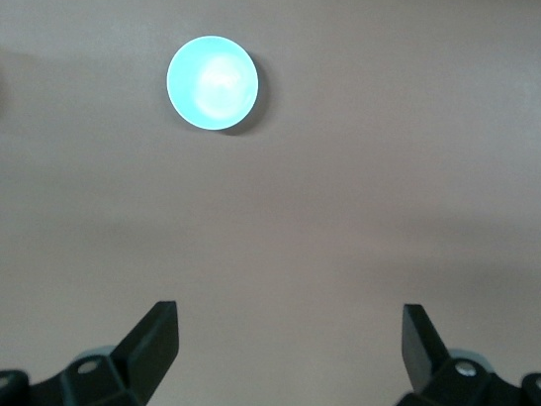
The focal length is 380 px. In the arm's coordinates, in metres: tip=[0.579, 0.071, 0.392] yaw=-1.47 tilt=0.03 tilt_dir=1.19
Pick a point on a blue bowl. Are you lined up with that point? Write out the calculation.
Blue bowl: pixel (212, 72)
Where the gripper would land: (317, 186)
Gap right in the image ≈ -0.143 m
Gap up in the image ≈ 0.163 m
Image right, in the arm's axes = (cos(yaw), sin(yaw)) = (cos(-1.47), sin(-1.47)) = (0.101, -0.995)
Image up, in the arm's axes = (-sin(yaw), cos(yaw)) = (0.995, 0.101)
Move = gap right × image right + gap up × image up = -0.143 × (0.101, -0.995) + 0.163 × (0.995, 0.101) = (0.148, 0.159) m
New position = tip + move = (0.579, 0.071) + (0.148, 0.159) = (0.727, 0.230) m
Distance to move = √(0.148² + 0.159²) = 0.217 m
Lined up (within 0.02 m)? 0.217 ≥ 0.02, so no
